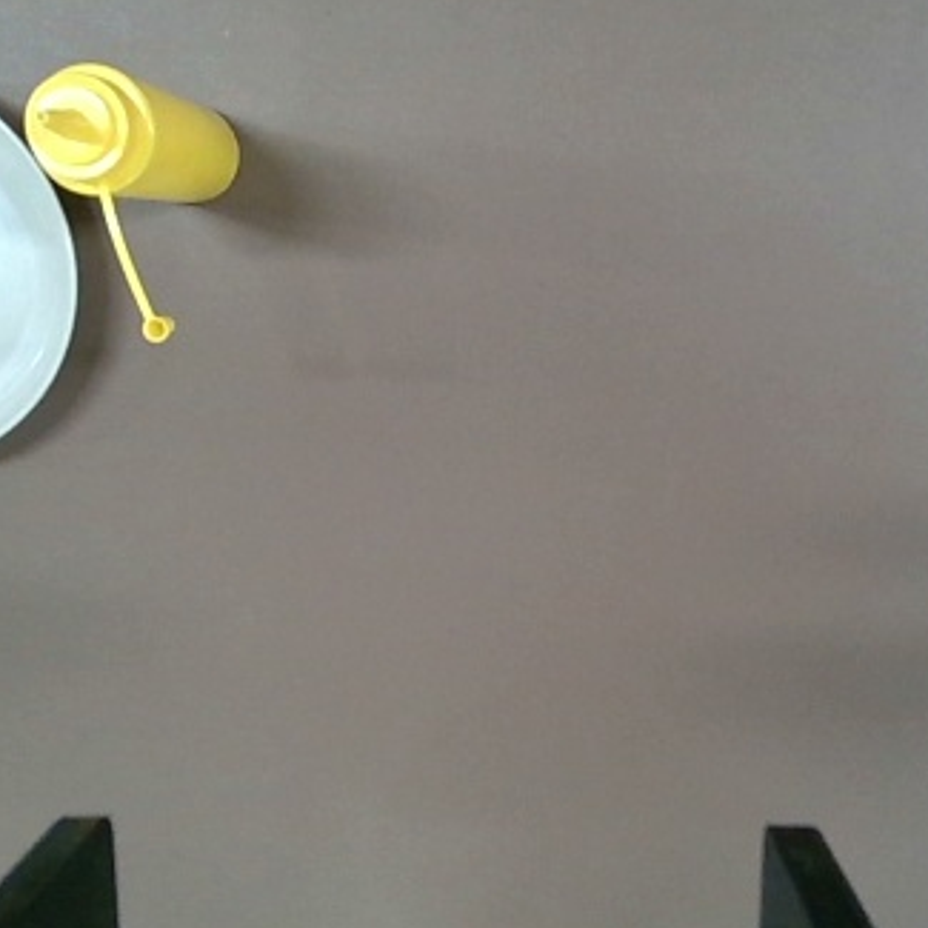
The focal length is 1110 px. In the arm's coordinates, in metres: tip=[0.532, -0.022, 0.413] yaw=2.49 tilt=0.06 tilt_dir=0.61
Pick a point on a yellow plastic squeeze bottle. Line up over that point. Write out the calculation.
Yellow plastic squeeze bottle: at (109, 135)
Spot straight below the gripper: (506, 426)
Gap right in the picture ≈ -0.141 m
Gap up in the picture ≈ 0.132 m
Picture right, in the arm's axes = (cos(yaw), sin(yaw)) = (cos(2.49), sin(2.49)) = (-0.795, 0.606)
Picture up, in the arm's axes = (-sin(yaw), cos(yaw)) = (-0.606, -0.795)
Move = gap right × picture right + gap up × picture up = -0.141 × (-0.795, 0.606) + 0.132 × (-0.606, -0.795) = (0.032, -0.190) m
Goal = tip + move = (0.532, -0.022) + (0.032, -0.190) = (0.564, -0.212) m
Length of the move = √(0.032² + (-0.190)²) = 0.193 m
Lined up to begin with (within 0.02 m)? 0.193 ≥ 0.02, so no
